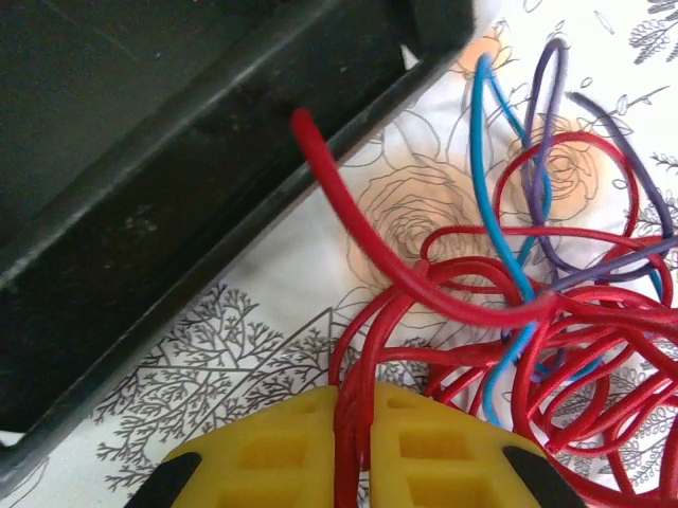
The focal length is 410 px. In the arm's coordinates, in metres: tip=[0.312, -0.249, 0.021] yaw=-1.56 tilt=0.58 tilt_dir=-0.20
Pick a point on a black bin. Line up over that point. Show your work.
Black bin: at (159, 159)
Where the gripper would land: (346, 398)
Gap right in the picture ≈ -0.032 m
Gap up in the picture ≈ 0.044 m
Picture right, in the arm's axes = (cos(yaw), sin(yaw)) = (cos(-1.56), sin(-1.56)) = (0.011, -1.000)
Picture up, in the arm's axes = (-sin(yaw), cos(yaw)) = (1.000, 0.011)
Move = gap right × picture right + gap up × picture up = -0.032 × (0.011, -1.000) + 0.044 × (1.000, 0.011) = (0.044, 0.032) m
Target = tip + move = (0.312, -0.249) + (0.044, 0.032) = (0.356, -0.217) m
Length of the move = √(0.044² + 0.032²) = 0.054 m
Lined up before the move (within 0.02 m)? 0.054 ≥ 0.02, so no
